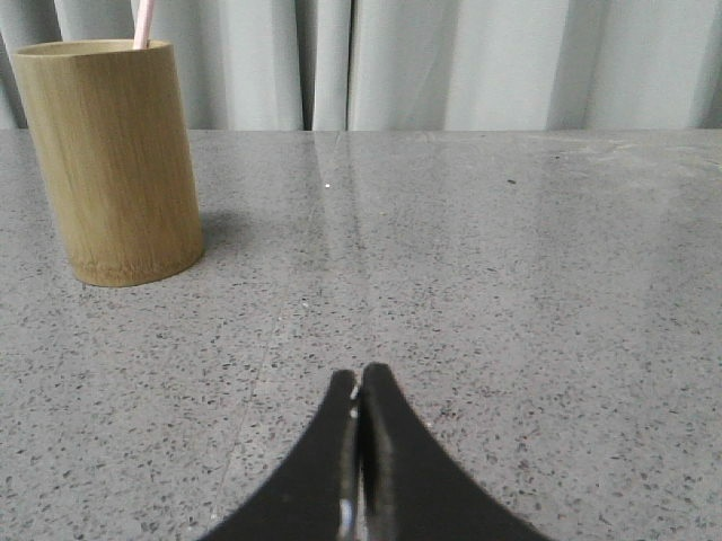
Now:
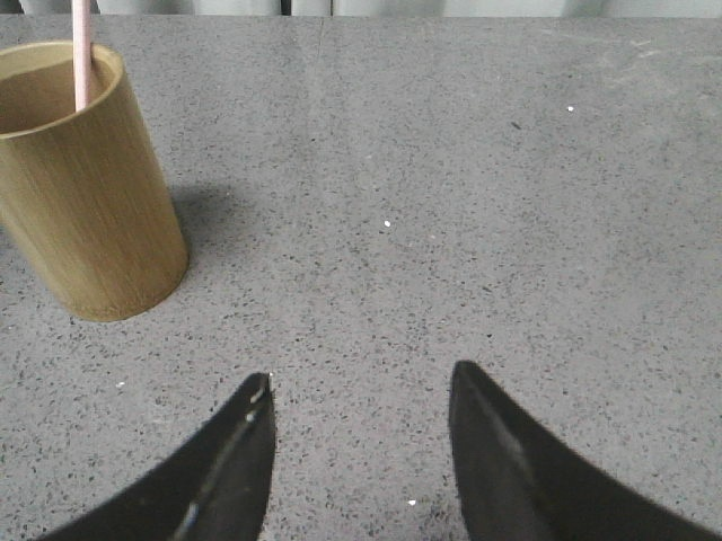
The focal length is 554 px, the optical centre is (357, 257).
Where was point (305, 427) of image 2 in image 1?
[307, 354]
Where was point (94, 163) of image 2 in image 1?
[136, 97]
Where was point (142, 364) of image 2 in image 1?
[148, 313]
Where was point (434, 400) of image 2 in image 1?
[442, 337]
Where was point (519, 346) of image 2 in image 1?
[527, 304]
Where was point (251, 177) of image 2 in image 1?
[268, 207]
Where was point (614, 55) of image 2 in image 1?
[595, 147]
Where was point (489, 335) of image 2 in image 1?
[495, 297]
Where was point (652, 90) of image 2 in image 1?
[633, 164]
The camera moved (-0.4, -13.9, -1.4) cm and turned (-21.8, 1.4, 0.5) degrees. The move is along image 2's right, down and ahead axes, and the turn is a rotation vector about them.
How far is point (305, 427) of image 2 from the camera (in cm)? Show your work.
Same point in image 1: (307, 354)
Lens distortion: small
With the camera's turn undone = (307, 354) rotated by (21.8, -1.4, -0.5) degrees = (293, 141)
Disparity in y = 141 - 427 = -286 px
Pixels from centre = 141 - 257 = -116 px
Depth = (focal length * move down - pixels from centre * move ahead) / disparity = (554 * (-13.9) - (-116) * (-1.4)) / (-286) = (-7700.6 - 162.4) / (-286) = -7863 / (-286) = 27.5 cm
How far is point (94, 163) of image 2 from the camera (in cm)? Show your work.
Same point in image 1: (136, 97)
Lens distortion: small
With the camera's turn undone = (136, 97) rotated by (21.8, -1.4, -0.5) degrees = (67, -176)
Disparity in y = -176 - 163 = -339 px
Pixels from centre = -176 - 257 = -433 px
Depth = (focal length * move down - pixels from centre * move ahead) / disparity = (554 * (-13.9) - (-433) * (-1.4)) / (-339) = (-7700.6 - 606.2) / (-339) = -8306.8 / (-339) = 24.5 cm
